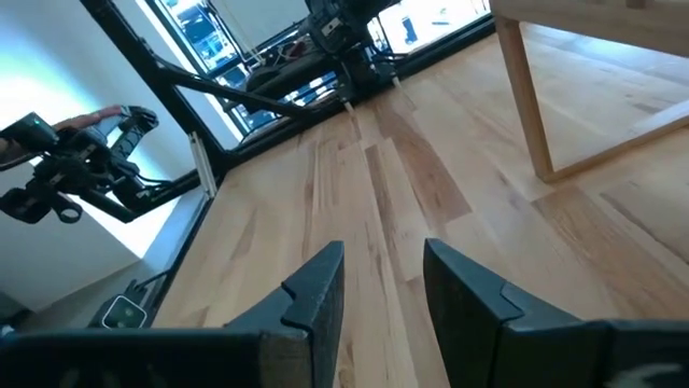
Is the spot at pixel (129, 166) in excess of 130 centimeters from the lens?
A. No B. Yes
A. No
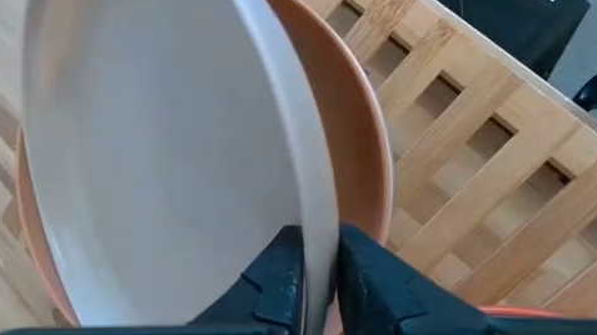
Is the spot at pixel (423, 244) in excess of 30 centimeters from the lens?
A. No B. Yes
A. No
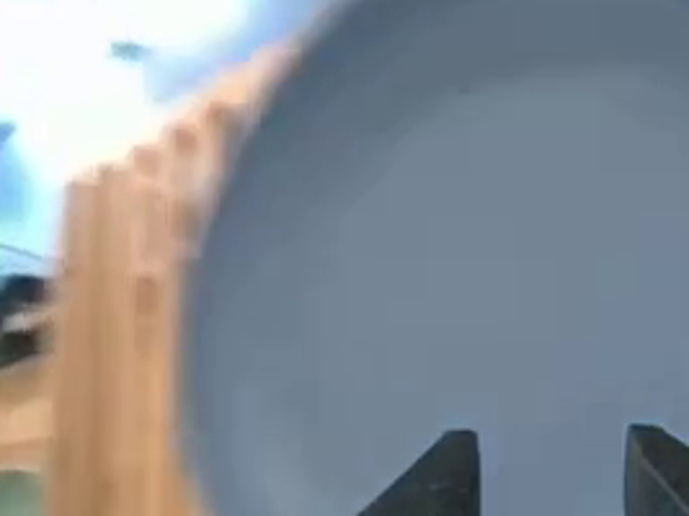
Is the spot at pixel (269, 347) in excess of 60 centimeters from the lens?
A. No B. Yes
A. No
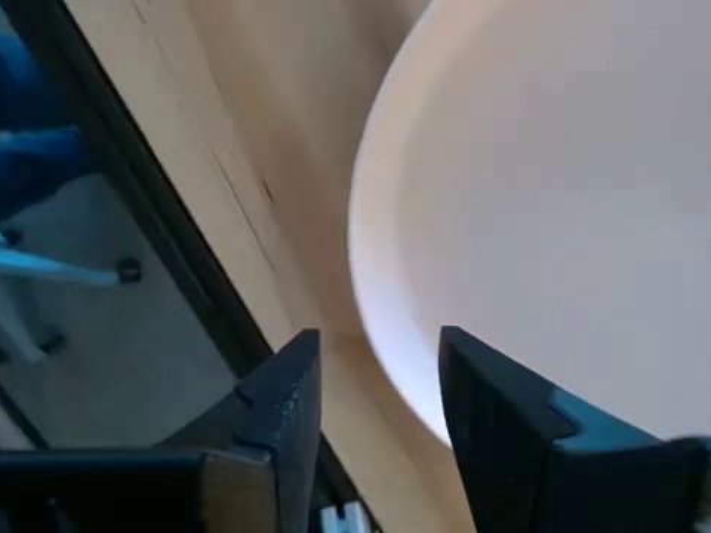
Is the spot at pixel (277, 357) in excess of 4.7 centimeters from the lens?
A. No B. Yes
B. Yes
